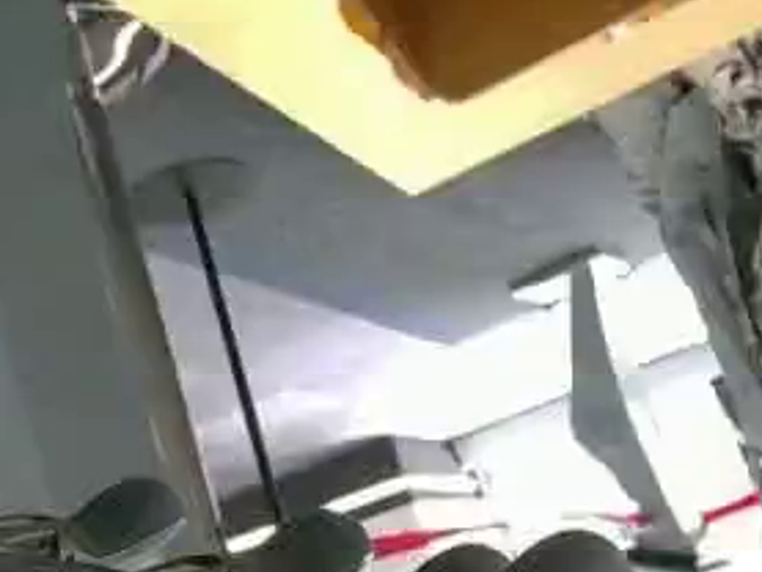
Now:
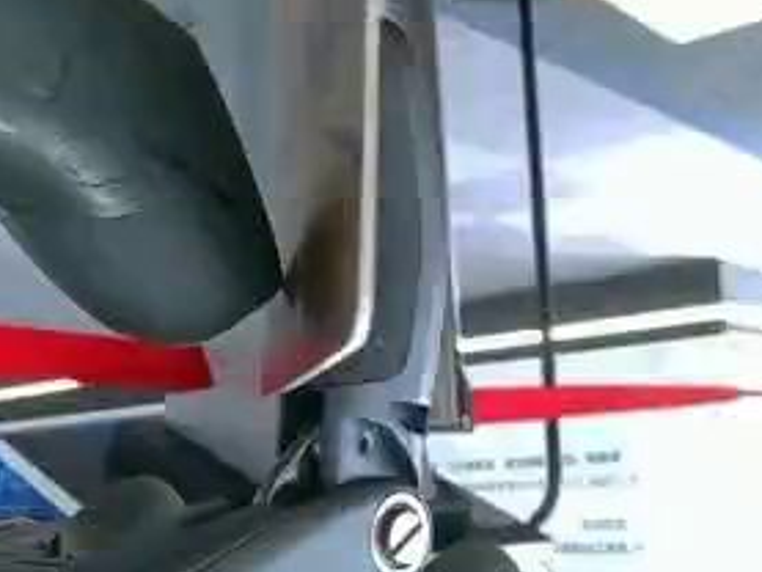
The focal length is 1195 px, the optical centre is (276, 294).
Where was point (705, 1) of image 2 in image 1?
[436, 162]
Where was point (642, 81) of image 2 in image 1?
[307, 281]
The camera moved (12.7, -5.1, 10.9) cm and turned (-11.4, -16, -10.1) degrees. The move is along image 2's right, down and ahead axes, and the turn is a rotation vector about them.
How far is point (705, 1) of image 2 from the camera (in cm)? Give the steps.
Same point in image 1: (436, 162)
Lens distortion: small
Without the rotation = (436, 162) rotated by (11.4, 16, 10.1) degrees = (861, -44)
Disparity in x = 861 - 705 = 156 px
Pixels from centre = 861 - 276 = 585 px
Depth = (focal length * move right - pixels from centre * move ahead) / disparity = (1195 * 12.7 - 585 * 10.9) / 156 = (15176.5 - 6376.5) / 156 = 8800 / 156 = 56.4 cm
